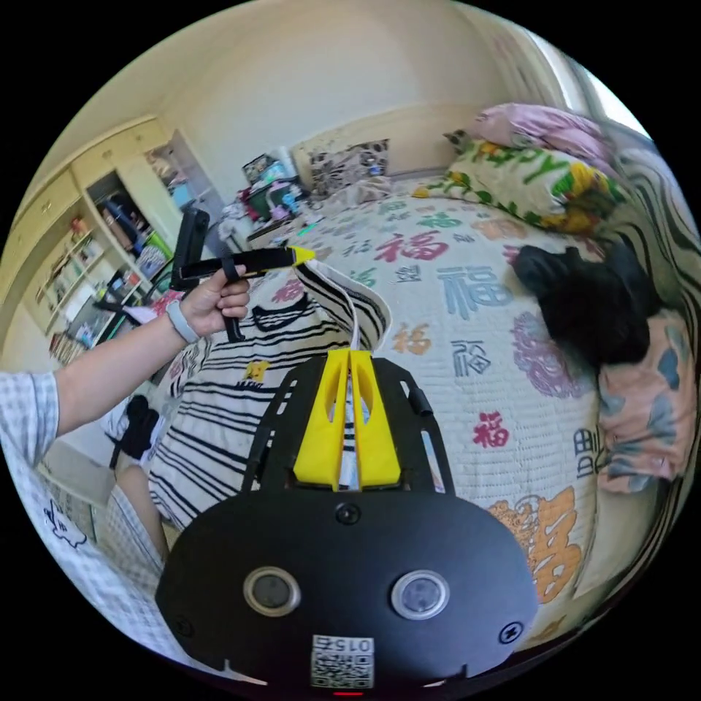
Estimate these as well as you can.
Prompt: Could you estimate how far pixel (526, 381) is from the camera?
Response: 23.3 centimetres

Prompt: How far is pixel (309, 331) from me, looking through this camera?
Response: 45.9 centimetres

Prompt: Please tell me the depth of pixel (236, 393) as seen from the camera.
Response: 42.4 centimetres

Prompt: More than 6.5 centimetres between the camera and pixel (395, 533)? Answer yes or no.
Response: no

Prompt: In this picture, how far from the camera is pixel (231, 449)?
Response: 33.9 centimetres

